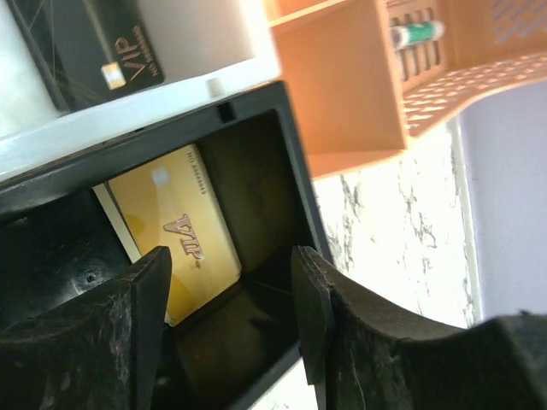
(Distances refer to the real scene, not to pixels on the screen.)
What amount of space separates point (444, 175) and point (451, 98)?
0.182 m

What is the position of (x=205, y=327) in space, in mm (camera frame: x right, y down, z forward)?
(-37, 67, 198)

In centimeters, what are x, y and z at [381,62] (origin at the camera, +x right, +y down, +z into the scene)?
(5.4, -7.2, 19.1)

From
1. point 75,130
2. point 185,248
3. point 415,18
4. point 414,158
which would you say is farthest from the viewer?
point 414,158

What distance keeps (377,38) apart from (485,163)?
1.170ft

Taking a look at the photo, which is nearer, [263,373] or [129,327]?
[129,327]

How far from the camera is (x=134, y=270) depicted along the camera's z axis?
11.1cm

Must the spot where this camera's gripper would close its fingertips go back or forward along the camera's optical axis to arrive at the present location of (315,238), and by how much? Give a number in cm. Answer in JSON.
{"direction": "forward", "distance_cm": 2.5}

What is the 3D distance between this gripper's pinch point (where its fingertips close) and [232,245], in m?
0.078

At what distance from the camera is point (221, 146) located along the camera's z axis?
0.188 meters

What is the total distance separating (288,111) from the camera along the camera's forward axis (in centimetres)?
15.5

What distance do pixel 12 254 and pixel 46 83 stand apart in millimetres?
78

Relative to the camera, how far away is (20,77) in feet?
0.502

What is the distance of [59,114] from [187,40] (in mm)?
68

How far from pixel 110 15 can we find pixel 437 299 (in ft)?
1.406

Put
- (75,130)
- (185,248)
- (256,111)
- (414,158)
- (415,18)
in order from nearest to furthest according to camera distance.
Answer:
(75,130) → (256,111) → (185,248) → (415,18) → (414,158)

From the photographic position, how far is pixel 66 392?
6.0cm

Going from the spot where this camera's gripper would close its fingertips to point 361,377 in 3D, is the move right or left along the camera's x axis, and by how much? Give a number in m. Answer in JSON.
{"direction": "right", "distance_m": 0.033}

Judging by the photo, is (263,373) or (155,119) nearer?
(155,119)

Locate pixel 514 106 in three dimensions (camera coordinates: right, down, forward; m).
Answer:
(0.267, -0.110, 0.428)

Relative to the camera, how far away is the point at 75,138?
0.102 metres

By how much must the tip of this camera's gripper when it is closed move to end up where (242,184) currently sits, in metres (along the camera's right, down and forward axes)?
(0.000, -0.030, 0.043)

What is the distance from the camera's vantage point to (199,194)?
0.209 meters

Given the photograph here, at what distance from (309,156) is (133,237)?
0.120 meters

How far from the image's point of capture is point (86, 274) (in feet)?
0.574

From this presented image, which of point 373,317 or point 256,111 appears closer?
point 373,317

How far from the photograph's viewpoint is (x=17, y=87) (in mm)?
152
